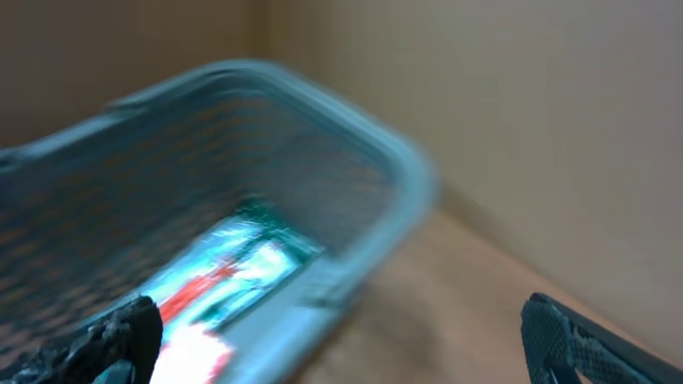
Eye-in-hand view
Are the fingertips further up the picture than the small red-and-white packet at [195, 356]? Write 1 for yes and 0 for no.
1
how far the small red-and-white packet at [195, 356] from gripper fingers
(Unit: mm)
295 mm
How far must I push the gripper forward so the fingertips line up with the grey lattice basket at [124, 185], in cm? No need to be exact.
26 cm
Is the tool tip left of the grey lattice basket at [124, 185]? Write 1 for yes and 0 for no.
0
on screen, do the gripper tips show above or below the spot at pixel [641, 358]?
above
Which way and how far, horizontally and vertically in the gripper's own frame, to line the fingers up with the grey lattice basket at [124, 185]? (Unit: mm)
230 mm left and 81 mm down
